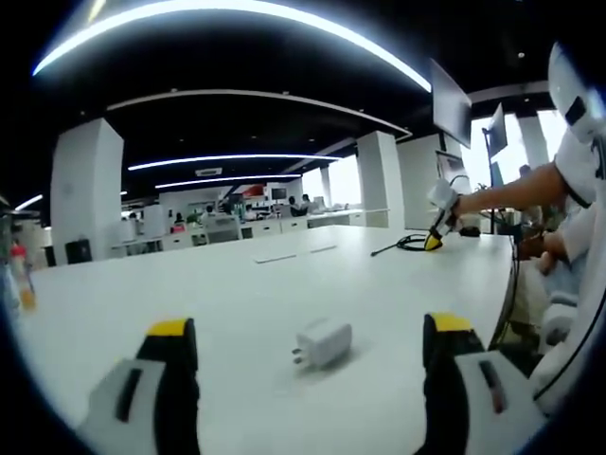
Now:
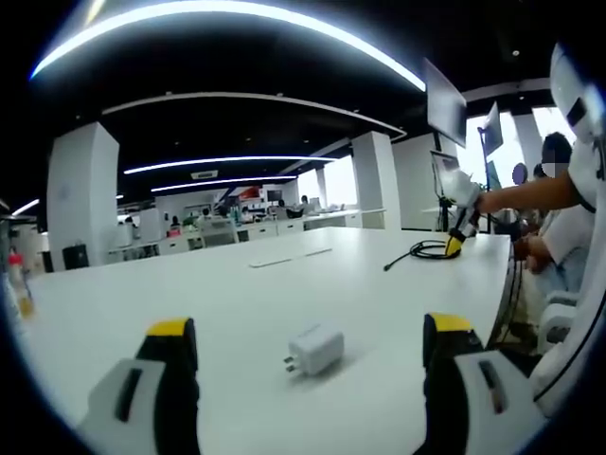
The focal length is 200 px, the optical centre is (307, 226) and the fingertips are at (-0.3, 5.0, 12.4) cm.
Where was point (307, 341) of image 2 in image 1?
[315, 332]
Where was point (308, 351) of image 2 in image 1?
[316, 341]
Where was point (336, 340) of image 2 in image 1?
[344, 331]
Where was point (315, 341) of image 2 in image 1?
[324, 332]
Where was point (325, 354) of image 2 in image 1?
[333, 346]
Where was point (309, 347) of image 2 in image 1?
[317, 338]
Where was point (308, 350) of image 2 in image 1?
[316, 340]
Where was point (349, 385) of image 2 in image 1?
[357, 377]
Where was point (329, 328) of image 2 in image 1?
[336, 320]
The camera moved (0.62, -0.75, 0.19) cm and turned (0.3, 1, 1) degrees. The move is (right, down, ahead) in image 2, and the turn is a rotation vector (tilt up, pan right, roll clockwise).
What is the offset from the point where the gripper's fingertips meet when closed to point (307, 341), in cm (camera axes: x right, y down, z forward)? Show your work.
Same point in image 1: (315, 332)
Lens distortion: too large to triangulate
Depth ≈ 16.3 cm
Right of the camera ≈ 0.0 cm
Down from the camera ≈ 10.7 cm
From the fingertips = (right, down, depth) - fingertips = (0.0, 10.7, 16.3) - (-0.3, 5.0, 12.4) = (0.3, 5.7, 3.9) cm
Between the fingers? no
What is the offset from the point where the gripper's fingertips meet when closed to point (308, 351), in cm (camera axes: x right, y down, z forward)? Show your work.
Same point in image 1: (316, 341)
Lens distortion: too large to triangulate
Depth ≈ 15.0 cm
Right of the camera ≈ 0.1 cm
Down from the camera ≈ 10.9 cm
From the fingertips = (right, down, depth) - fingertips = (0.1, 10.9, 15.0) - (-0.3, 5.0, 12.4) = (0.4, 5.9, 2.6) cm
Between the fingers? no
